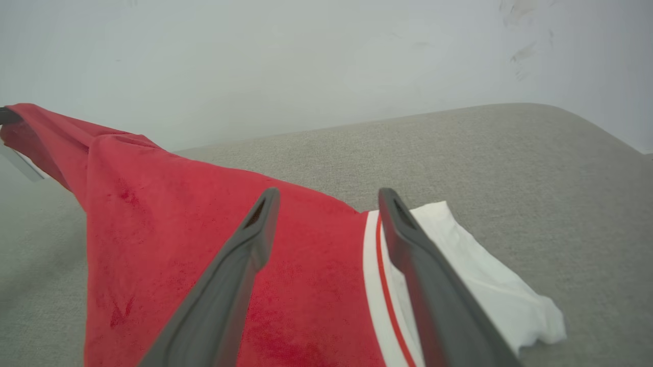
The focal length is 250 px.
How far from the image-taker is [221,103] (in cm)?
58.6

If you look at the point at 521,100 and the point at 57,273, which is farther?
the point at 521,100

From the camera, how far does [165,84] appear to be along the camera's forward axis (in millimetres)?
565

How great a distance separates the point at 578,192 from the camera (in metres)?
0.22

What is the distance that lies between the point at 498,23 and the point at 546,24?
0.09 meters

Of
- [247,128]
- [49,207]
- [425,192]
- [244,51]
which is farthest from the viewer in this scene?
[247,128]

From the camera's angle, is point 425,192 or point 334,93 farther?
point 334,93

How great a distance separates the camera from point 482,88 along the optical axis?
532mm

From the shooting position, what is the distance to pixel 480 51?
1.601ft

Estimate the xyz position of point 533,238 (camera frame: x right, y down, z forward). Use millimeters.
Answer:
(169, 47, 195)

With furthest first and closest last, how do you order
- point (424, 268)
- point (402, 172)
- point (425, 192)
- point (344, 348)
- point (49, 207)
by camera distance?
point (49, 207)
point (402, 172)
point (425, 192)
point (344, 348)
point (424, 268)

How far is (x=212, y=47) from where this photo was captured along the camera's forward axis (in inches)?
20.12

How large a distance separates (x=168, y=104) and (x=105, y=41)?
17.2 centimetres

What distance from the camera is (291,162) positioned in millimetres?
338

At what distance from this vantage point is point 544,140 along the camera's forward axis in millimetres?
289

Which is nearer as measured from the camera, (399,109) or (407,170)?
(407,170)

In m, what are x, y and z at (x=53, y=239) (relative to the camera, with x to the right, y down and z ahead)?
(-0.351, 0.077, 0.302)

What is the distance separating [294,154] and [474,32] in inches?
16.97

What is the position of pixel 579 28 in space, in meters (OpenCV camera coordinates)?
(0.495, -0.296, 0.447)

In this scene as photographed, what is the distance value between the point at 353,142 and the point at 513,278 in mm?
239

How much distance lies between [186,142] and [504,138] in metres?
0.69

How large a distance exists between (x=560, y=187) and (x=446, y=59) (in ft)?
1.23

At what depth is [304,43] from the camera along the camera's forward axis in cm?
49.8
